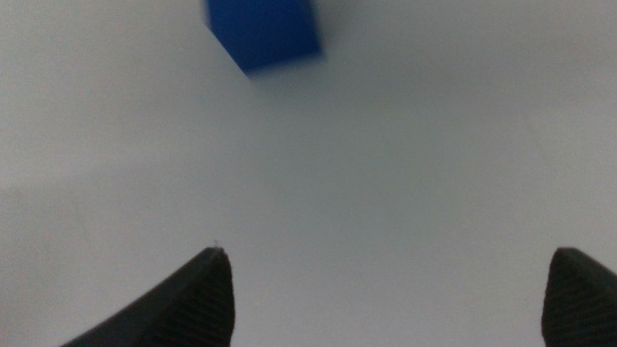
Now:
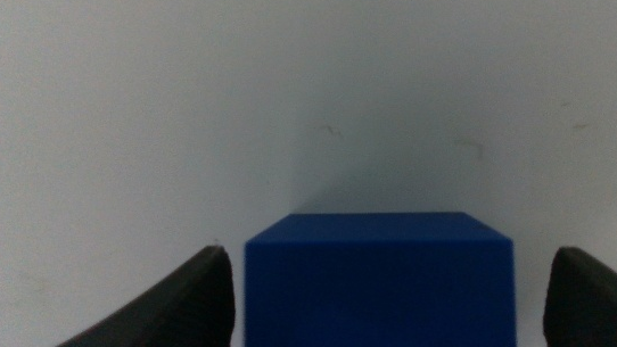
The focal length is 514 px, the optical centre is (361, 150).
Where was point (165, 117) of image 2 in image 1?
hidden
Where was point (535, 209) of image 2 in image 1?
[392, 12]
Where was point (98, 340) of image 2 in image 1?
on the gripper
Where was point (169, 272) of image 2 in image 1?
[221, 72]
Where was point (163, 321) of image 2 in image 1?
on the gripper
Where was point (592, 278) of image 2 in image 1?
on the gripper
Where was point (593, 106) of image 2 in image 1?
out of view
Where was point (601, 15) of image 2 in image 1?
out of view
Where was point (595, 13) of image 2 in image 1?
out of view
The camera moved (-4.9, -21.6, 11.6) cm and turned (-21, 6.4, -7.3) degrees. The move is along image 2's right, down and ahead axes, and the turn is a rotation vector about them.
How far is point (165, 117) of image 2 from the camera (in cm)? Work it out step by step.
Match in image 1: hidden, so can't triangulate
Depth by eye ≈ 16.4 cm
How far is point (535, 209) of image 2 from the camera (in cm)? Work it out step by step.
Match in image 1: (392, 12)
Lens distortion: small
Corrected for the turn = (392, 12) rotated by (21, -6.4, 7.3) degrees = (369, -220)
Shift in y = -220 − 209 = -429 px
Pixels from centre = -220 − 150 = -370 px
Depth = (focal length × move down − pixels from centre × move ahead) ÷ shift = (514 × (-21.6) − (-370) × 11.6) ÷ (-429) = (-11102.4 − (-4292)) ÷ (-429) = -6810.4 ÷ (-429) = 15.9 cm
